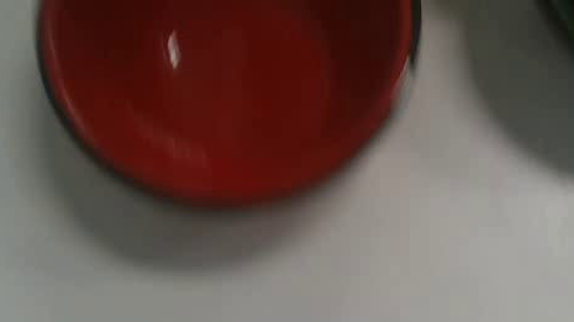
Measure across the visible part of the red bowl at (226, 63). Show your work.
Real span ≈ 14.0 cm
Edge pixels: (42, 74), (404, 74)
Apparent span = 404 − 42 = 362 px
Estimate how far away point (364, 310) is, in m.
0.329
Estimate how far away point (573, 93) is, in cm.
35.2
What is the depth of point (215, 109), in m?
0.338
